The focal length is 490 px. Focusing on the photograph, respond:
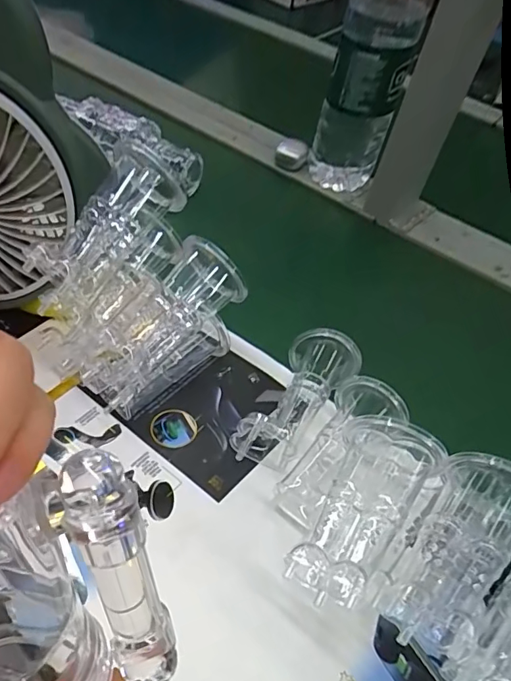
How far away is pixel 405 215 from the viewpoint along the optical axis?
2.401ft

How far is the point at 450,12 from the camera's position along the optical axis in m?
0.604

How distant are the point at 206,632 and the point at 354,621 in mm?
113

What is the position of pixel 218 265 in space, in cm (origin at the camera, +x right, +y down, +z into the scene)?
(-3.8, -5.5, 44.7)

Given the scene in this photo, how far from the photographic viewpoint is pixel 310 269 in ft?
2.723

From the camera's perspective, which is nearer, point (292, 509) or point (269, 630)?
point (269, 630)

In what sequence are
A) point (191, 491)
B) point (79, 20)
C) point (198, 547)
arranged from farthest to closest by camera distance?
point (79, 20), point (191, 491), point (198, 547)

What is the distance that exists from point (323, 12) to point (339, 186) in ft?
2.165

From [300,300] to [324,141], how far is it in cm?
21.2

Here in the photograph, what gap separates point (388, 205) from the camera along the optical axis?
721 mm

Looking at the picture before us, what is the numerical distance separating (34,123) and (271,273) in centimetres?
47.0

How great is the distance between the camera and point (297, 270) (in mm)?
833

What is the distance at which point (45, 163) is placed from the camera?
42.9 centimetres

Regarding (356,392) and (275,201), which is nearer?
(356,392)

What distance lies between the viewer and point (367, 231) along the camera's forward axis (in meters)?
0.801

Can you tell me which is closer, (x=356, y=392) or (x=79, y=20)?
(x=356, y=392)

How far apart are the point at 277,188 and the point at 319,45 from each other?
0.567 meters

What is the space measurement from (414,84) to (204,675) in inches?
25.03

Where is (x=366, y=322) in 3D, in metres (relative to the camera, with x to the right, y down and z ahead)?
(0.161, -0.009, 0.818)

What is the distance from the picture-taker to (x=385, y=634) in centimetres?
33.6

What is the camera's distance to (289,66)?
1.309 m

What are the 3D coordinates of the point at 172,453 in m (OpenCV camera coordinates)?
(-0.077, 0.106, 0.422)

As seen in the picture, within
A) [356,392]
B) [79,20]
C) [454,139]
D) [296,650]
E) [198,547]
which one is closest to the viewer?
[296,650]
